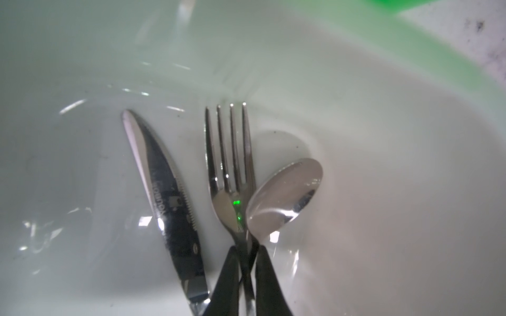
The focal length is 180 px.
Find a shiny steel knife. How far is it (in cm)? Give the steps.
Position in the image: (167, 198)
Edge pixels: (154, 215), (188, 203)
Apparent span = √((188 - 154)² + (215 - 203)²) = 36 px
Real span ≈ 1.6 cm
Distance = focal length · real span / apparent span = 180 · 1.6 / 36 = 8.0 cm
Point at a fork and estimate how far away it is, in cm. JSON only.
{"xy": [230, 198], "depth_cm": 8.7}
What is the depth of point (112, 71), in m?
0.071
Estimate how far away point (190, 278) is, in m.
0.091
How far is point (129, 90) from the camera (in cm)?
7.3
